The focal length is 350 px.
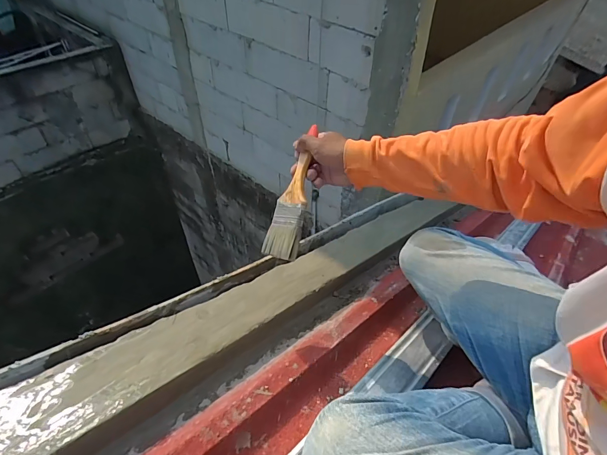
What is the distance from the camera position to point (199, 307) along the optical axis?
54.7cm

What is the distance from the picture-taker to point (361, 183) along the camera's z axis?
504 millimetres

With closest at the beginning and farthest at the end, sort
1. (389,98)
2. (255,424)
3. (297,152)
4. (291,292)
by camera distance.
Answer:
(255,424) < (297,152) < (291,292) < (389,98)

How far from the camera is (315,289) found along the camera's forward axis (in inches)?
25.04

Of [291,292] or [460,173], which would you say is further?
[291,292]

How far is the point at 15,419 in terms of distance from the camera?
0.367 meters

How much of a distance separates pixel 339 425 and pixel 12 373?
1.238 ft

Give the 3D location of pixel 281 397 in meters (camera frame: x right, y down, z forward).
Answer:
(-0.030, 0.234, 0.476)

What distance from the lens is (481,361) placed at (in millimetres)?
497

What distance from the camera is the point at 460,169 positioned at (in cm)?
41.1

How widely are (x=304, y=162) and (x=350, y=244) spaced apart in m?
0.325

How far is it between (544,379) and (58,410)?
1.808 feet

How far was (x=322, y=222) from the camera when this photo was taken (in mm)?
2585

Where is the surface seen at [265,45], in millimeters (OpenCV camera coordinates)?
(-222, -1069, 2026)

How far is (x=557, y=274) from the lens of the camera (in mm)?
1058

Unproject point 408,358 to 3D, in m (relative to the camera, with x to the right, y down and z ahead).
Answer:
(0.176, 0.220, 0.580)

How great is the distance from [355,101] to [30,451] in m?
1.721

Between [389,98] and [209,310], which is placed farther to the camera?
[389,98]

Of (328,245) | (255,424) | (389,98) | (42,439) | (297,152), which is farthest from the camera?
(389,98)

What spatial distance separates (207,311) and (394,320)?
14.94 inches

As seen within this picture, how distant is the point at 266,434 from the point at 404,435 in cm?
19.6

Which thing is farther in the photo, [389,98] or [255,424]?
[389,98]

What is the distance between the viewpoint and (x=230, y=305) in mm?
562
